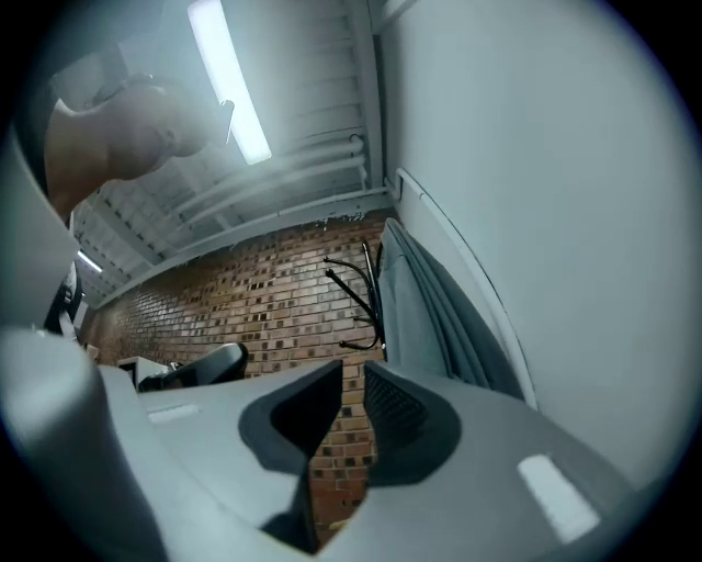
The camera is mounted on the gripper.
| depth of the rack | 0.503 metres. |
